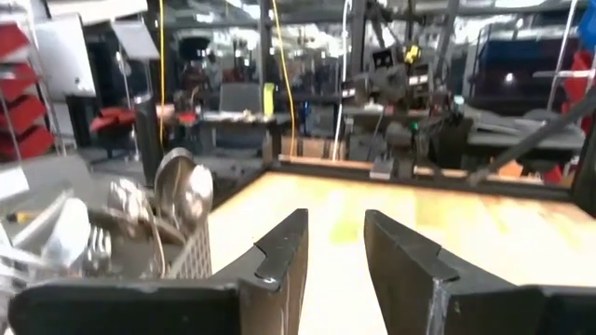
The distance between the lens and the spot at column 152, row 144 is 2.15 m.
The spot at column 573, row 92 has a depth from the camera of 1.99 m.
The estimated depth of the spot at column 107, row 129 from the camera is 2.47 m.
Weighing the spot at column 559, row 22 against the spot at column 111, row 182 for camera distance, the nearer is the spot at column 111, row 182.
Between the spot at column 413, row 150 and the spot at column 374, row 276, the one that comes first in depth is the spot at column 374, row 276.
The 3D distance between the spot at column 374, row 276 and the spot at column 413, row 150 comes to 0.68 m.
